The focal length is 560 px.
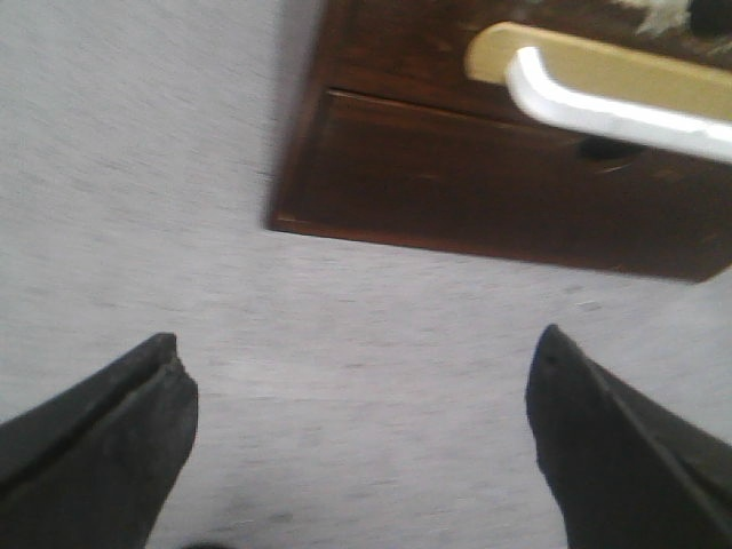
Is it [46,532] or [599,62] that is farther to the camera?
[599,62]

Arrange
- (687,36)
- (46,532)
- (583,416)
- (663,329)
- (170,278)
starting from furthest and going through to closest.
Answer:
(663,329) > (170,278) > (687,36) > (583,416) > (46,532)

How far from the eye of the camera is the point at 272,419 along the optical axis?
0.284 meters

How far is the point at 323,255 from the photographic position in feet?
1.142

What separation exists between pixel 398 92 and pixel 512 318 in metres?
0.177

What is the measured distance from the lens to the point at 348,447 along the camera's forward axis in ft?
0.942

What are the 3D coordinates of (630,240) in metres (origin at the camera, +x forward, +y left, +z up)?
(0.378, -0.177, 0.006)

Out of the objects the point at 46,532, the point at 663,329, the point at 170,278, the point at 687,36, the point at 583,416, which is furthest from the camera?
the point at 663,329

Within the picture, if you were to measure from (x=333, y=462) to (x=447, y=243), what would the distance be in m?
0.157

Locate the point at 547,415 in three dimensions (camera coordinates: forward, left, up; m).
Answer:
(0.101, -0.032, -0.030)

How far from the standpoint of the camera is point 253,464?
0.882ft

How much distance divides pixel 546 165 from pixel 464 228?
0.219ft

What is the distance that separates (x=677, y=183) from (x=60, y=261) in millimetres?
345

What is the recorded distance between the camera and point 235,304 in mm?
312

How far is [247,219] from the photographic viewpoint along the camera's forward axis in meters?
0.346

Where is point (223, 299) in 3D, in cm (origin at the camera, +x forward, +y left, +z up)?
(31.2, 8.0, -2.8)

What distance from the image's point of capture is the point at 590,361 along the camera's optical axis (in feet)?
0.313

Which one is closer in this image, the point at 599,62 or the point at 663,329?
the point at 599,62

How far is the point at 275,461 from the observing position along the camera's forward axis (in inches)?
10.74

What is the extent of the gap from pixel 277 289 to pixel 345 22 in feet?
0.510

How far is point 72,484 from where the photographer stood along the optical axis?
6.9 cm

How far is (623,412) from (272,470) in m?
0.222
